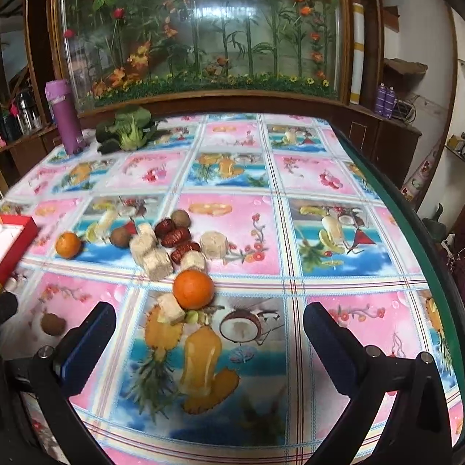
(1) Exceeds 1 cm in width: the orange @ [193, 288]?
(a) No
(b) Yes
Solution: (b)
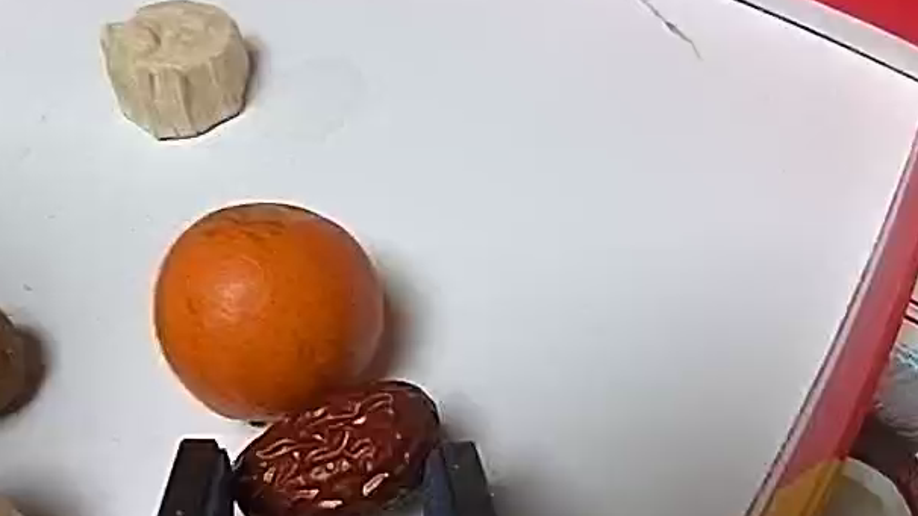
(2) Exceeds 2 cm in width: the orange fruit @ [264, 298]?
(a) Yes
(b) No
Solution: (a)
